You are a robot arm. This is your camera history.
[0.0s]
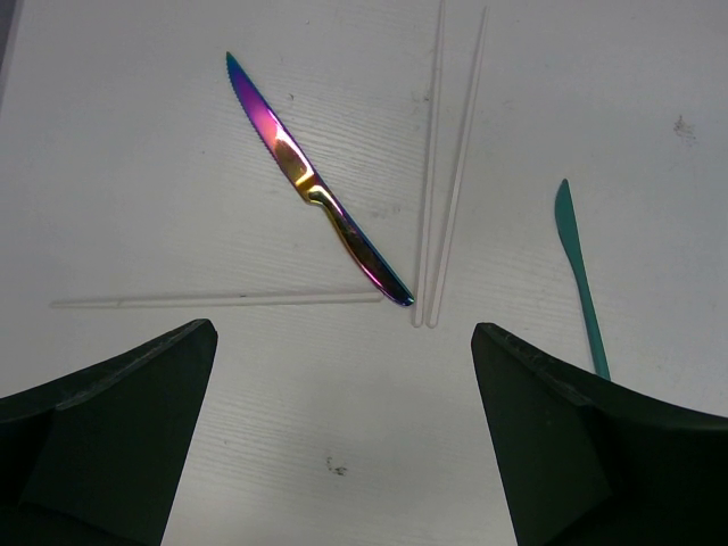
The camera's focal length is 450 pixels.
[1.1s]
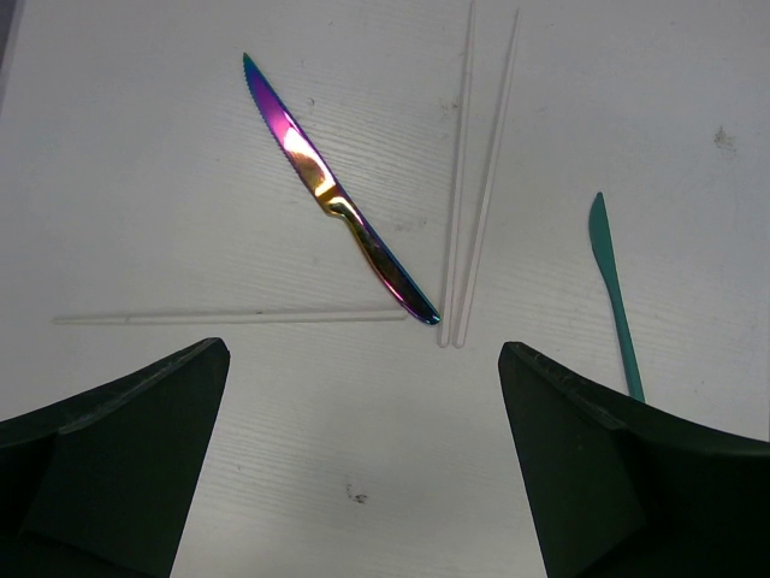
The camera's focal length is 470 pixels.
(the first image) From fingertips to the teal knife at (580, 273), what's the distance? 24.1 centimeters
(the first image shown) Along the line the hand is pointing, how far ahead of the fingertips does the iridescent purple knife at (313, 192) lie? 16.3 centimeters
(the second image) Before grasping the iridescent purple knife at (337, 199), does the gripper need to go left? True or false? True
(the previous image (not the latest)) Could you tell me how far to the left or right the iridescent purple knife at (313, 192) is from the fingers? Left 2.7 centimeters
